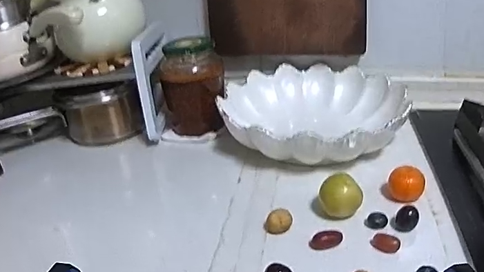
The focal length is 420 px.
If the camera were pointing due north, would the green apple be west or east of the jar?
East.

To drag a cursor across this photo from the jar to the green apple, which way would you move the mouse, left or right?
Right.

If the image is revealed gradually from the bottom up, which of the jar or the green apple appears last?
The jar.

Is it a mistake to try to cover the jar with a cloth cut exactly to the outline of the green apple?
Yes.

